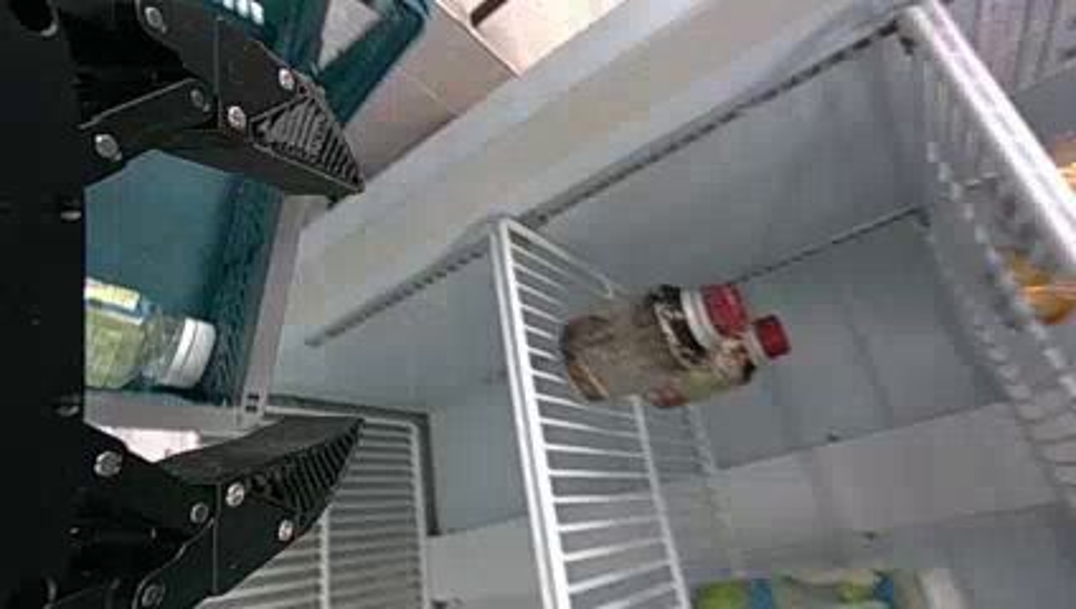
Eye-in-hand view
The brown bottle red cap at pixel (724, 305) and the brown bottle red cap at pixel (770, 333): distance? Around 134 millimeters.
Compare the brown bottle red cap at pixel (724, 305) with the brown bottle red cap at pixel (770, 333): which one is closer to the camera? The brown bottle red cap at pixel (724, 305), by the look of it.
